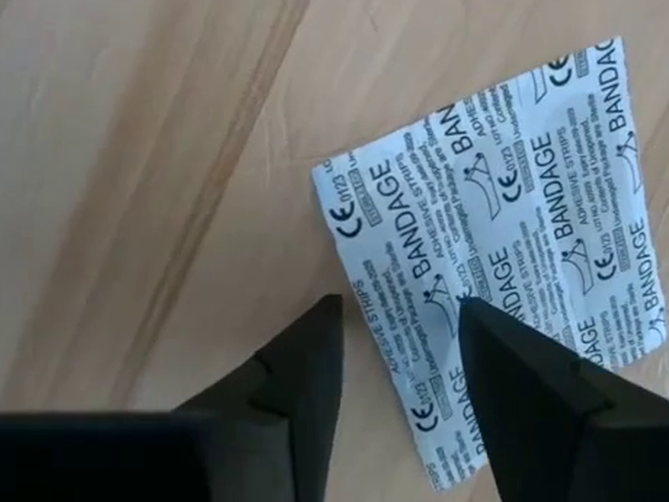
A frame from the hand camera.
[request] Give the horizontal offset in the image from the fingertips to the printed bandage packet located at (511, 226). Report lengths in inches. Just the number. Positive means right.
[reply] 0.9
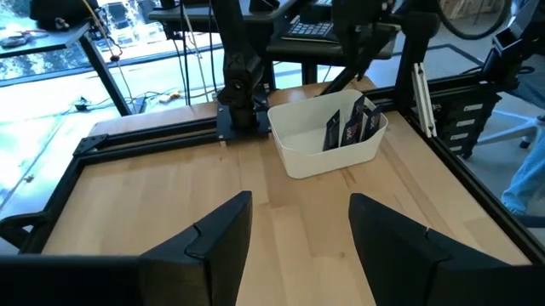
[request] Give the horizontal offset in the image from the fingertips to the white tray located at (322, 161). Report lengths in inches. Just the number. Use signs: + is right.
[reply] 2.9
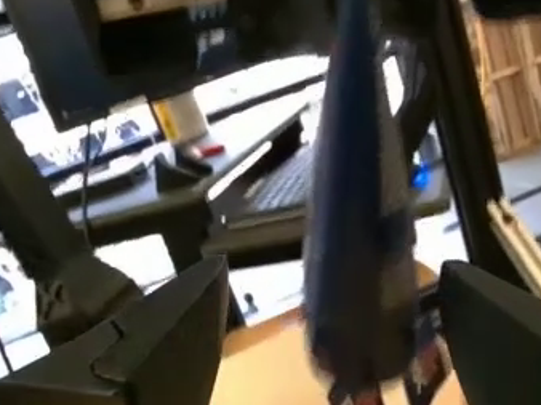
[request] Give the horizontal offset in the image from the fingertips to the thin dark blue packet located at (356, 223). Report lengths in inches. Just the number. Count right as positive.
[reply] 0.2
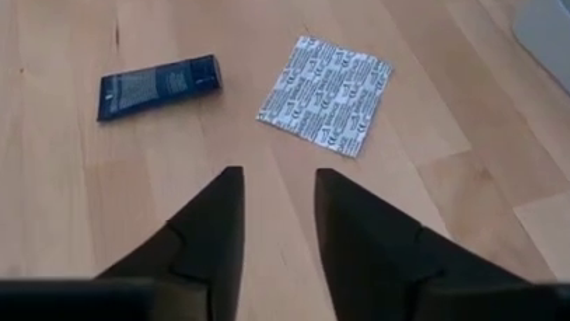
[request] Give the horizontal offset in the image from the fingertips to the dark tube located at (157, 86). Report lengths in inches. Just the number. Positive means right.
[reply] -3.1
